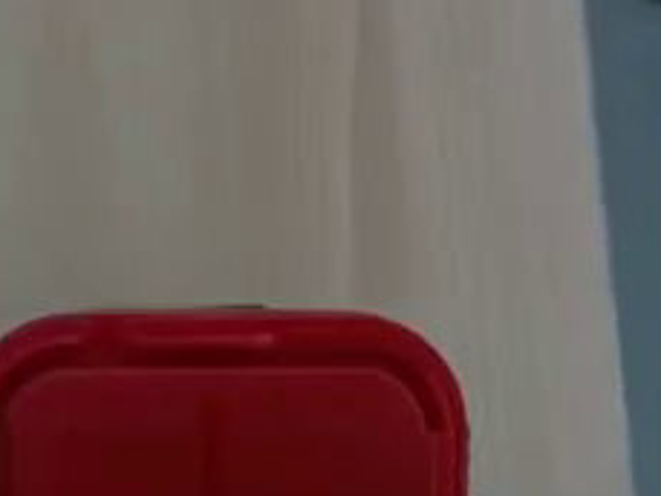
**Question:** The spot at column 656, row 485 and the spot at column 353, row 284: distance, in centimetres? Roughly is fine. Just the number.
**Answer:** 119

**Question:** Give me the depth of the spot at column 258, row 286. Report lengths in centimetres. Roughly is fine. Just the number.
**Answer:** 21

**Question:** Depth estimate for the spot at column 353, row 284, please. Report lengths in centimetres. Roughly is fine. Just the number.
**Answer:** 22

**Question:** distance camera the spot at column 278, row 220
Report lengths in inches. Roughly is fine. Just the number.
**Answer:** 9

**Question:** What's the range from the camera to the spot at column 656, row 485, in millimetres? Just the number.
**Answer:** 1300

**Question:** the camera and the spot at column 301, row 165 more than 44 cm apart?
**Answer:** no

